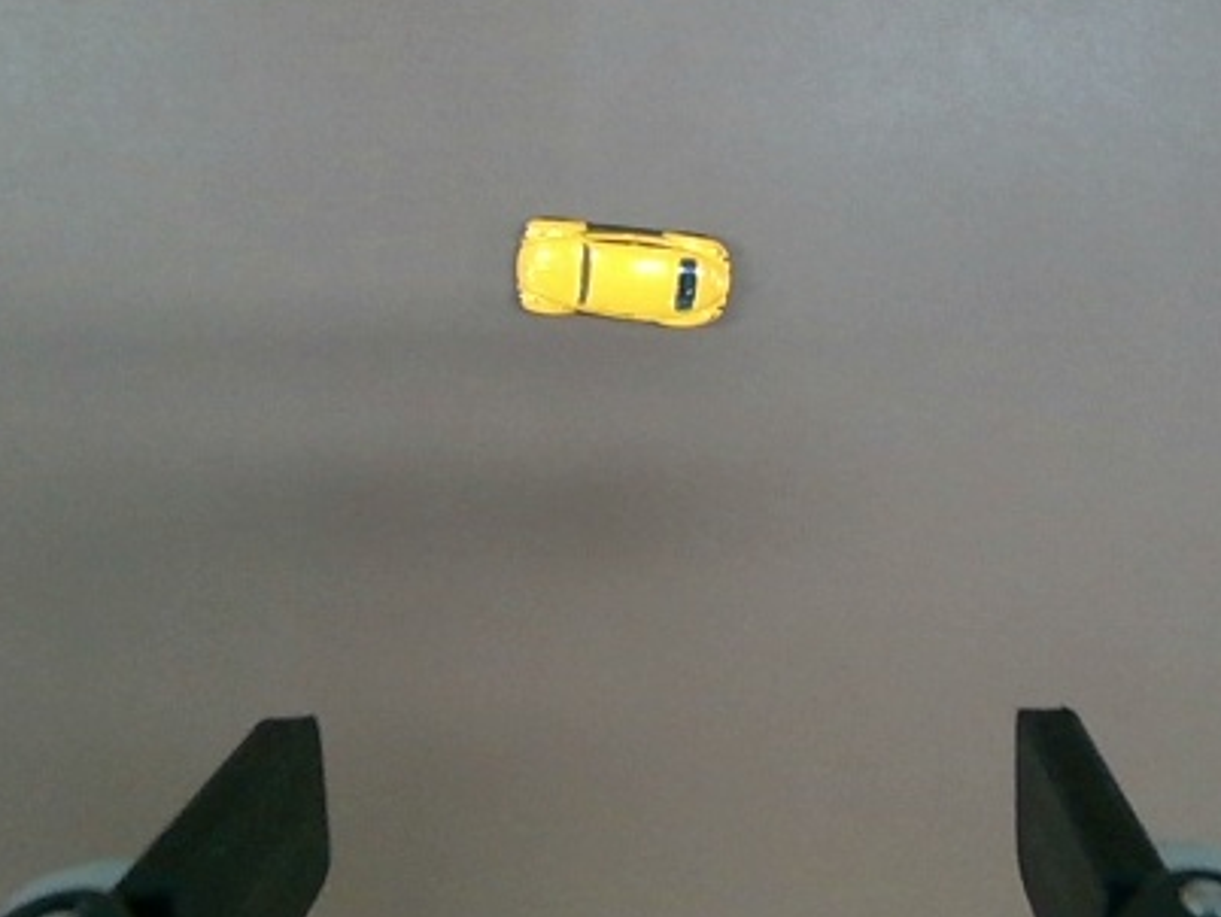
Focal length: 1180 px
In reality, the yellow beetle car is 1.7 in wide.
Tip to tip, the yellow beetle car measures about 4.1 in.
